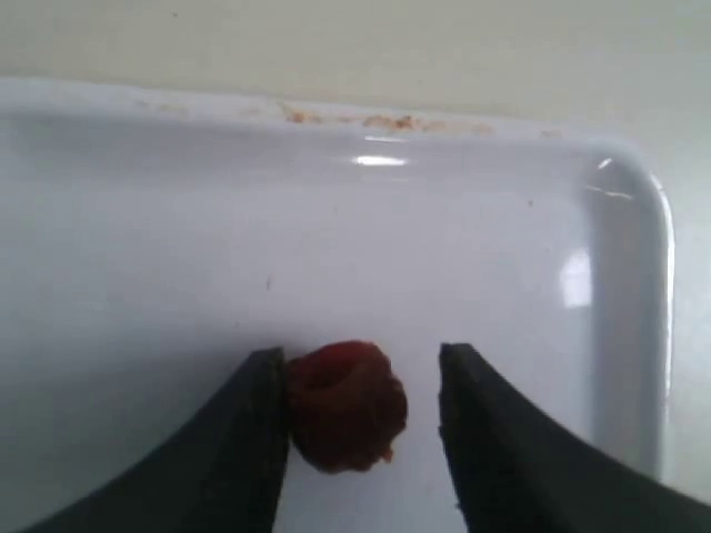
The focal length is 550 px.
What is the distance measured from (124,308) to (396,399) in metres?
0.062

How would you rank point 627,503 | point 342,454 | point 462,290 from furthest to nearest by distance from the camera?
point 462,290
point 342,454
point 627,503

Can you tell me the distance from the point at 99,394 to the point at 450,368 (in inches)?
2.93

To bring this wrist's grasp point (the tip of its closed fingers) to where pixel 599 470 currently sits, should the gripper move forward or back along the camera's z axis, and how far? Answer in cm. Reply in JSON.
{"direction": "back", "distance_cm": 5.0}

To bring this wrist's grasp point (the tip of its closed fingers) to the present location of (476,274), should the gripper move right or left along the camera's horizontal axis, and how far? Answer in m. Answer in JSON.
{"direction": "right", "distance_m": 0.032}

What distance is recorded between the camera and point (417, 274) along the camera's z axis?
144 mm

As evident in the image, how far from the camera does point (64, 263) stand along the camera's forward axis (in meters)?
0.115

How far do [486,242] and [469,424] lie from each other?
0.219 feet

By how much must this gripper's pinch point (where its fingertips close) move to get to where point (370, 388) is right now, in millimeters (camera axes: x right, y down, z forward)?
(2, -1, -5)

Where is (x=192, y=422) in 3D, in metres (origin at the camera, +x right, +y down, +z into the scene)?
(-0.025, 0.029, 0.087)

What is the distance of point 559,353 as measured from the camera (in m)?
0.160

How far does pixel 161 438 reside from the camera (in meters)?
0.122

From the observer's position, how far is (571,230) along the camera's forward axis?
16.1cm

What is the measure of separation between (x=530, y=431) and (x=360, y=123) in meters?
0.079

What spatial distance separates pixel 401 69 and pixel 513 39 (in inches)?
1.45

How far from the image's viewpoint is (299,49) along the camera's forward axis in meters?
0.134

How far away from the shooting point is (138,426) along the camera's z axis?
121mm

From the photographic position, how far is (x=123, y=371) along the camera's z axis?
0.392ft

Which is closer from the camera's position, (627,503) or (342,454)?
(627,503)

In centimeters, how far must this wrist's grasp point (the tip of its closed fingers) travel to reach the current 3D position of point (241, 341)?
3.0

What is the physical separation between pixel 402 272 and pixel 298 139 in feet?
0.143

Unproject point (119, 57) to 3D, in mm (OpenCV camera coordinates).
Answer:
(-51, -40, 120)

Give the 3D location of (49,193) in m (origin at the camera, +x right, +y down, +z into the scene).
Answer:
(-0.063, -0.010, 0.114)

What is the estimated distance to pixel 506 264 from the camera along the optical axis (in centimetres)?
15.4

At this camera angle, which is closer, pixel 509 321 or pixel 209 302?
pixel 209 302

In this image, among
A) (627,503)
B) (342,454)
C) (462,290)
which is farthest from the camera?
(462,290)
